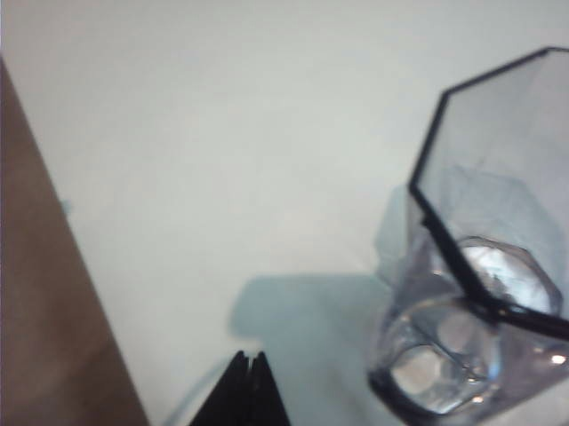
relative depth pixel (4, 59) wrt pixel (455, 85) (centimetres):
10.5
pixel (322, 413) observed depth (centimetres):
17.1
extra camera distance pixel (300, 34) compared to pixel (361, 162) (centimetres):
6.2
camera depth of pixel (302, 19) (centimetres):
29.7
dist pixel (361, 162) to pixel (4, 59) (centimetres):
32.4
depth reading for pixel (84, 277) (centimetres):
22.5
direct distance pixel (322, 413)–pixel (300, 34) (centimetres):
24.3
